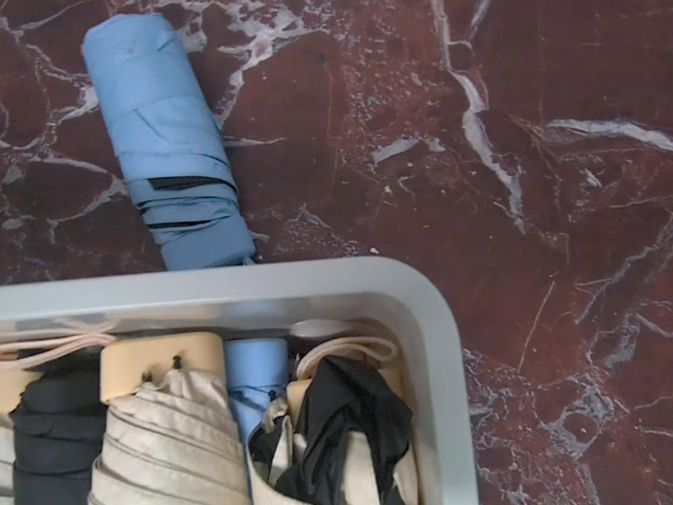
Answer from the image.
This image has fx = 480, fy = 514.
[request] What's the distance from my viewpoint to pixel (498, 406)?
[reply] 294 millimetres
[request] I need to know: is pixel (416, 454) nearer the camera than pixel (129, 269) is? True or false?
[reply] true
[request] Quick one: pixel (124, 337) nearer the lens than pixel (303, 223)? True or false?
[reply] true
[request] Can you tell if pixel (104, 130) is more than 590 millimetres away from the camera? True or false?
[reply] false
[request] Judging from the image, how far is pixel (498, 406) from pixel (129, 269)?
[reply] 253 millimetres
